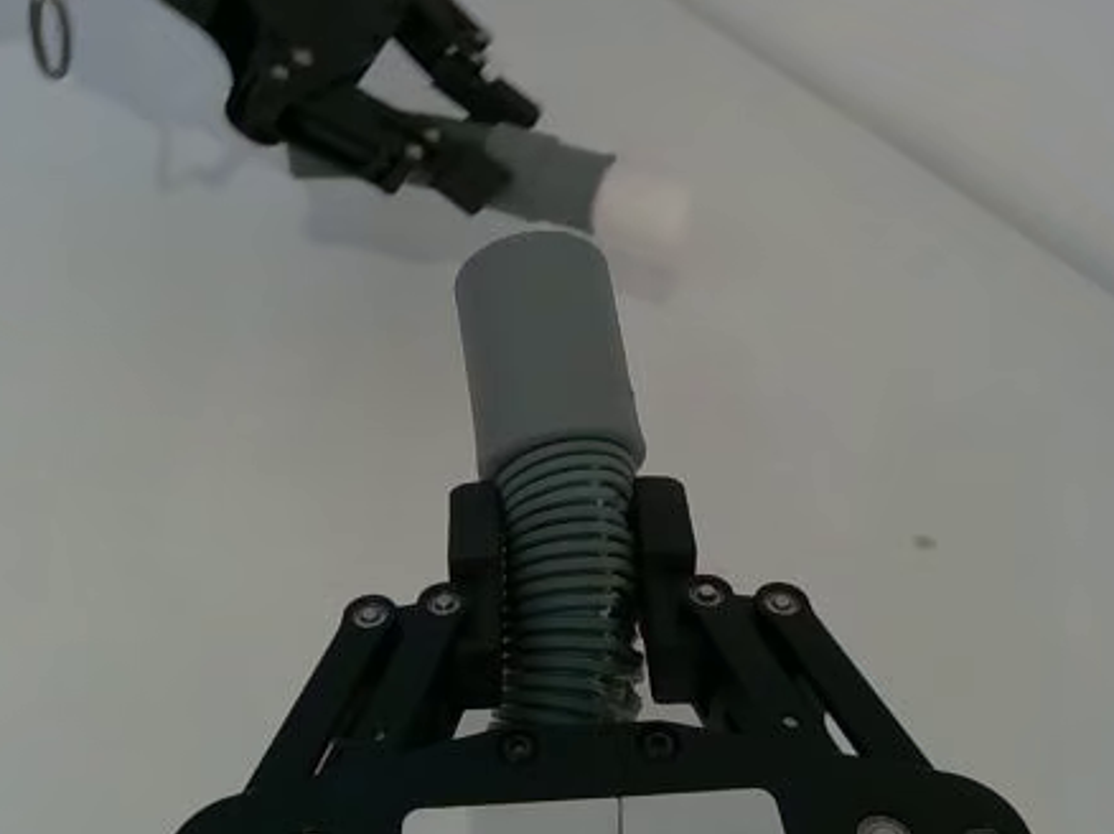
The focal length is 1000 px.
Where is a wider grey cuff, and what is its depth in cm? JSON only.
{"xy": [543, 347], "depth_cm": 17.2}
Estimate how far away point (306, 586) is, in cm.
28.4
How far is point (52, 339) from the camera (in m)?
0.34
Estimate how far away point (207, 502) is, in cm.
30.4
